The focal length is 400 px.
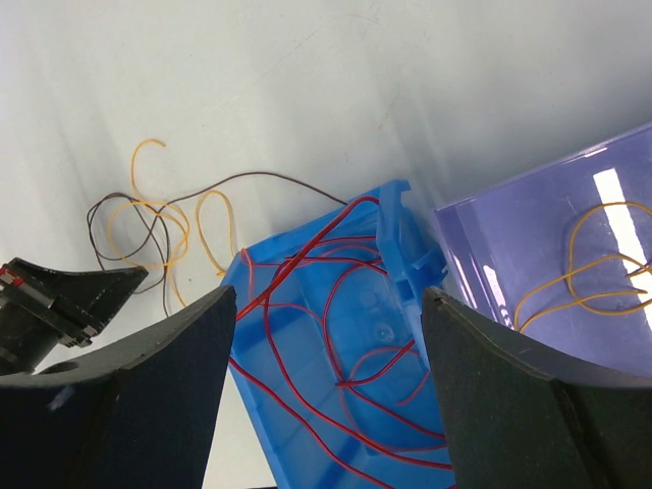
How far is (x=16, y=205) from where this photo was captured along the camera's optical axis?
57.3 centimetres

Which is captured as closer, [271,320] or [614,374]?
[614,374]

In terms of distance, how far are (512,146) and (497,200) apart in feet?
0.133

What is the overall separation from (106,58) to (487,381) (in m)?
0.532

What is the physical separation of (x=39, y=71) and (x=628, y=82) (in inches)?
25.02

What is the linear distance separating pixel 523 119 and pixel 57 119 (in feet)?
1.779

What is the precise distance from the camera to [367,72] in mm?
328

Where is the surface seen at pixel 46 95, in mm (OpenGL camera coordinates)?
(-368, 197, -510)

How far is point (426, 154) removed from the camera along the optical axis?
1.041ft

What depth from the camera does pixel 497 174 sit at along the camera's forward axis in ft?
0.975

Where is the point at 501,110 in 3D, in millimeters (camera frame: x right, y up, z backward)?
(125, 100, -290)

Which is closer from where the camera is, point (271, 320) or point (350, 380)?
point (271, 320)

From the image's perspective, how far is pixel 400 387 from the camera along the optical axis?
352mm

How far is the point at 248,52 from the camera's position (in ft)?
1.225

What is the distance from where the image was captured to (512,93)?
28.5 centimetres

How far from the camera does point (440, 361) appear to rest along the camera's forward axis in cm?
12.3

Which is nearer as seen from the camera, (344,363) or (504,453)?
(504,453)
